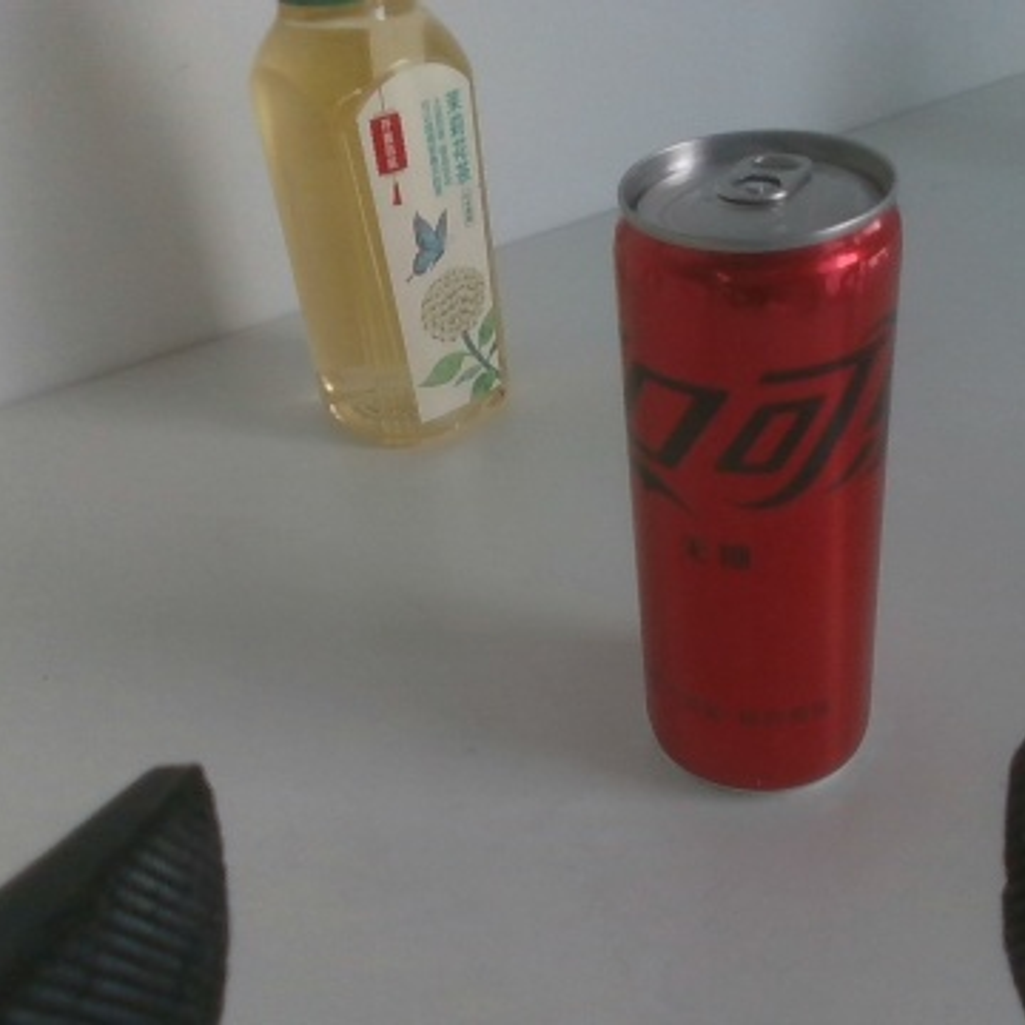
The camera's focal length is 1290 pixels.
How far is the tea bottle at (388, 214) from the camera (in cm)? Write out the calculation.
Actual size ≈ 6.7 cm
Opposite edges: (287, 236), (485, 194)
Size in the image = √((485 − 287)² + (236 − 194)²) = 202 px
Depth = focal length × actual size / size in the image = 1290 × 6.7 / 202 = 42.8 cm
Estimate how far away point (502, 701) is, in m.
0.342
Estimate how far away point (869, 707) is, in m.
0.317
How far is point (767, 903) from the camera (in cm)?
28.3
